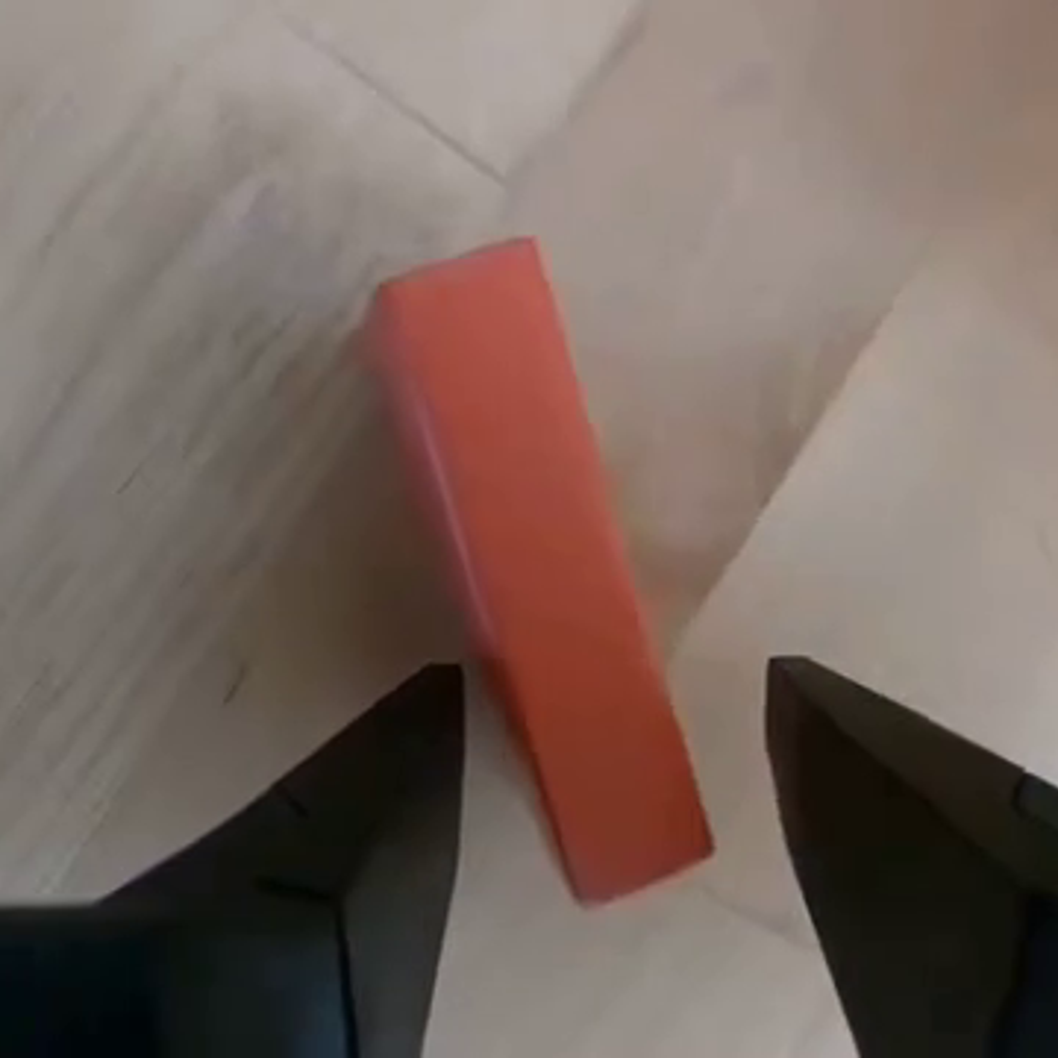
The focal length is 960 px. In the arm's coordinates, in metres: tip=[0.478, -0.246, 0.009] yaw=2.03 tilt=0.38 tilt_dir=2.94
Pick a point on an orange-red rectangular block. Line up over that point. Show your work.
Orange-red rectangular block: at (536, 559)
Spot straight below the gripper: (601, 694)
Gap right in the picture ~ -0.013 m
Gap up in the picture ~ 0.018 m
Picture right, in the arm's axes = (cos(yaw), sin(yaw)) = (cos(2.03), sin(2.03)) = (-0.443, 0.896)
Picture up, in the arm's axes = (-sin(yaw), cos(yaw)) = (-0.896, -0.443)
Move = gap right * picture right + gap up * picture up = -0.013 * (-0.443, 0.896) + 0.018 * (-0.896, -0.443) = (-0.010, -0.020) m
Target = tip + move = (0.478, -0.246) + (-0.010, -0.020) = (0.468, -0.266) m
Length of the move = sqrt((-0.010)**2 + (-0.020)**2) = 0.022 m
Lined up to begin with (within 0.02 m)? 0.022 >= 0.02, so no
